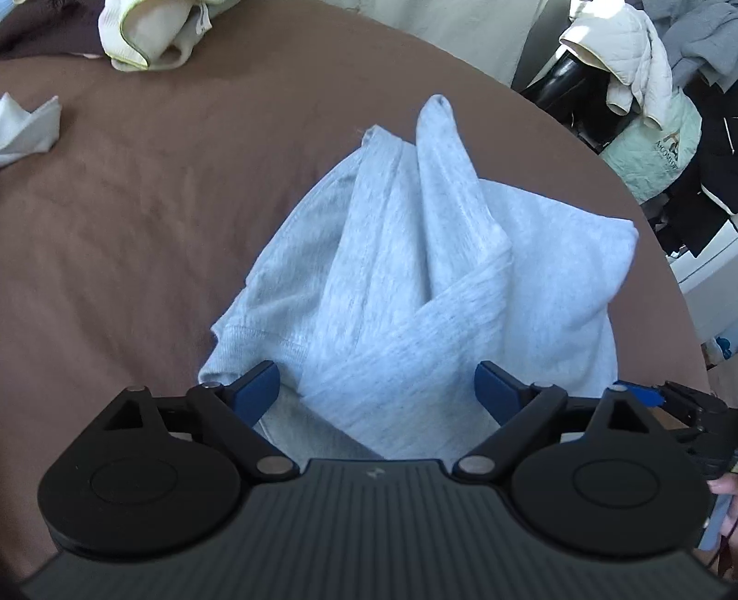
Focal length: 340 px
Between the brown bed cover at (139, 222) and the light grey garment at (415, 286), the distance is 6.4 inches.
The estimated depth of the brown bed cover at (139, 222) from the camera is 6.5 inches.
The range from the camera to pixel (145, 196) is 6.9 inches.
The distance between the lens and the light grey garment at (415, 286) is 7.0 inches.
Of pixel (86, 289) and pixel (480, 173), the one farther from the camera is pixel (480, 173).
